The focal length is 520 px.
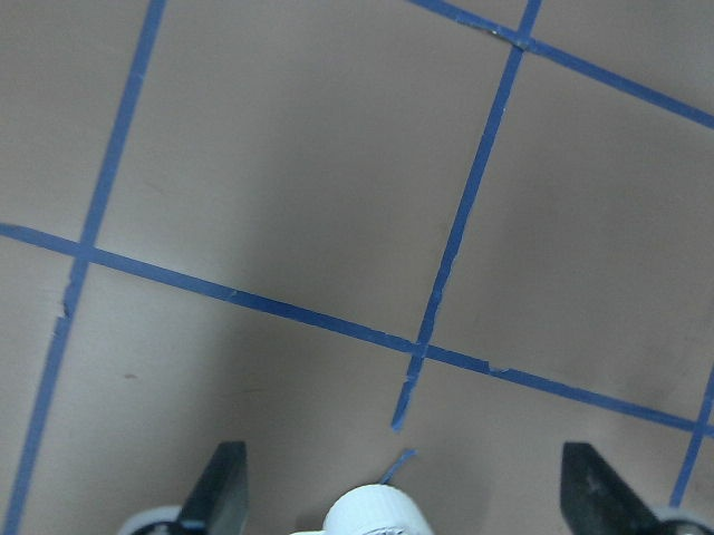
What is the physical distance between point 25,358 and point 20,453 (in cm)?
6.6

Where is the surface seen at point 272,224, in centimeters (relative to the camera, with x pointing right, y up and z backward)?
(-6.1, 3.2, -36.3)

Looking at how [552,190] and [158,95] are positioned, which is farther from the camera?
[552,190]

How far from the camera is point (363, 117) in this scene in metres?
0.367

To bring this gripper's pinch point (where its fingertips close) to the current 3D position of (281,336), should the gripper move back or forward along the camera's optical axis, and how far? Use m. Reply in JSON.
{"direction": "forward", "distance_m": 0.209}

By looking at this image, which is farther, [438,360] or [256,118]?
[438,360]

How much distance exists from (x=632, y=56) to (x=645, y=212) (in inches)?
4.69

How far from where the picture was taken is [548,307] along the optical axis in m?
0.395

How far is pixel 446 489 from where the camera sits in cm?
39.4

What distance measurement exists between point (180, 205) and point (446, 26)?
0.745ft

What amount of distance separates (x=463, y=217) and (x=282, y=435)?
20.6 cm

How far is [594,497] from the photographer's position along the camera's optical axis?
12.4cm

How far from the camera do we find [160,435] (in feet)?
1.189

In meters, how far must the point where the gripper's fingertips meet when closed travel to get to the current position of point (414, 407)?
0.232

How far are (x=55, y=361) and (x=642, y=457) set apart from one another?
447 millimetres

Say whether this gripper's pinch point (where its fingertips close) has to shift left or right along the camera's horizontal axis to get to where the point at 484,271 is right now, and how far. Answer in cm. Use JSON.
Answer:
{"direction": "right", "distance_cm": 8.1}

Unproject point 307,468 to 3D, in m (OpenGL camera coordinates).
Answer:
(-0.038, -0.146, -0.378)

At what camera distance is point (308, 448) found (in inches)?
14.86

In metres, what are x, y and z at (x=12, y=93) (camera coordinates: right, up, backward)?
(-0.225, 0.115, -0.334)

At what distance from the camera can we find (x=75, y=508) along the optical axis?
14.10 inches

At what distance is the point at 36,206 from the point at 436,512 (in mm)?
358

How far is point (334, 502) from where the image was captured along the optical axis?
383 millimetres

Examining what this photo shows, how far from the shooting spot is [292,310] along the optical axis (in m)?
0.369

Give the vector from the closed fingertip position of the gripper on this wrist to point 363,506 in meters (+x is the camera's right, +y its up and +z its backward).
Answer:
(-0.010, -0.104, -0.192)

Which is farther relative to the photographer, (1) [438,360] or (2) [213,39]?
(1) [438,360]
